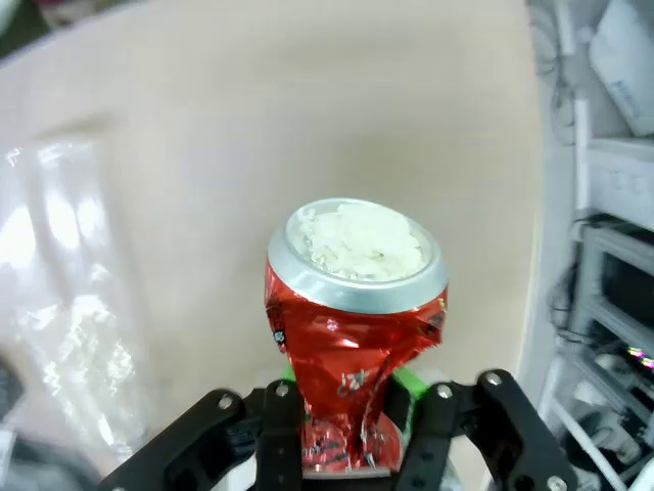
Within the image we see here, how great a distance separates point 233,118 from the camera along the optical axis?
20.0cm

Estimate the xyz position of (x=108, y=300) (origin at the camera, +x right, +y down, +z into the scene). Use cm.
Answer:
(-15.6, 3.4, 23.1)

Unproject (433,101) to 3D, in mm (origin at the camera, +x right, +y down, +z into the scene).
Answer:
(65, -92, 208)

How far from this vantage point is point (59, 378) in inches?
9.87

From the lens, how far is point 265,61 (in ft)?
0.624

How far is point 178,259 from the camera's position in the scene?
226mm

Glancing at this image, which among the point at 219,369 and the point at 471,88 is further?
the point at 219,369

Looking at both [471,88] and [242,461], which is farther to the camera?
[471,88]

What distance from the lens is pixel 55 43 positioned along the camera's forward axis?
16.5 centimetres

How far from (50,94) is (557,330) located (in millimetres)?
1661

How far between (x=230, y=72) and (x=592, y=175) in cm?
133.8

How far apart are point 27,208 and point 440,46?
0.976 feet

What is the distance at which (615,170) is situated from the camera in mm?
946

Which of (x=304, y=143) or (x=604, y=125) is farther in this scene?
(x=604, y=125)

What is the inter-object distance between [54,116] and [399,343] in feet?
0.793

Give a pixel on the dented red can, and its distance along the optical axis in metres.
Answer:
[355, 306], 0.103 metres

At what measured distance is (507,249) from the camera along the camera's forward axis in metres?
0.248

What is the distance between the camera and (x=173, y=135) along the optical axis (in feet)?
0.653
